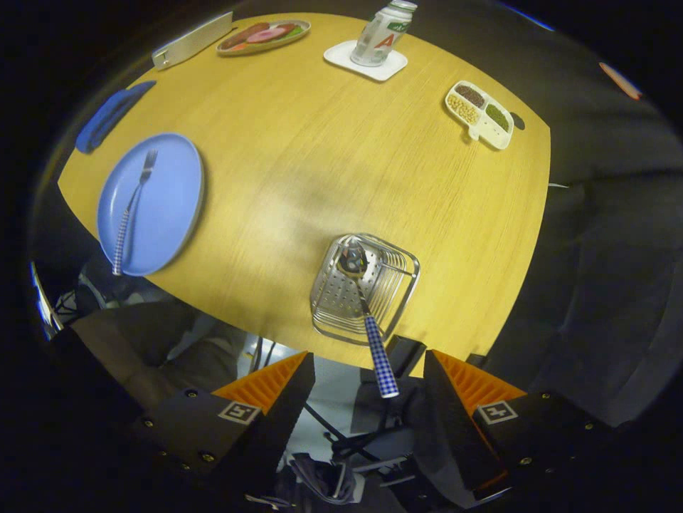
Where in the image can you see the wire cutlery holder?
(363, 286)

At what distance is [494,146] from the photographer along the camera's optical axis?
0.991 ft

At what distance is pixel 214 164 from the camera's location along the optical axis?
0.826 ft

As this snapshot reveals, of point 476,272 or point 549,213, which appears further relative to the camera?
point 549,213

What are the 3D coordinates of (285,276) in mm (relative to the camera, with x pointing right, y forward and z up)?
(-71, 282, -28)

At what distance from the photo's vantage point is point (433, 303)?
0.308m

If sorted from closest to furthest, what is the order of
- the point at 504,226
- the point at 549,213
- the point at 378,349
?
1. the point at 378,349
2. the point at 504,226
3. the point at 549,213

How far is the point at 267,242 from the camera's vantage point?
0.275m

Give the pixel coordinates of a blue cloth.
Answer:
(109,116)

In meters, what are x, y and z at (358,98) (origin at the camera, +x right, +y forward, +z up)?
(0.013, 0.269, 0.278)

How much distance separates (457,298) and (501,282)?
0.333ft

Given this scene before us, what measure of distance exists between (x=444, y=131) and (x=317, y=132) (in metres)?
0.204

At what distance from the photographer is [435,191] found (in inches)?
11.73

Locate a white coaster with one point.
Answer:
(381, 73)

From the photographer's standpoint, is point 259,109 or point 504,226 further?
point 504,226

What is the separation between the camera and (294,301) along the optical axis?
0.286 m

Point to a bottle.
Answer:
(383,33)

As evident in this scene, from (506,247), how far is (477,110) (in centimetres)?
30.8

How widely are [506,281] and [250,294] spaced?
41.1cm

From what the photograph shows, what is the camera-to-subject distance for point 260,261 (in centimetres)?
27.6

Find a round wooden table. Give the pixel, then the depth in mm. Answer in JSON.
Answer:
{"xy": [311, 164], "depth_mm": 272}

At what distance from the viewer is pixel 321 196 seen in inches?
10.97

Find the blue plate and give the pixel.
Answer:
[152, 204]
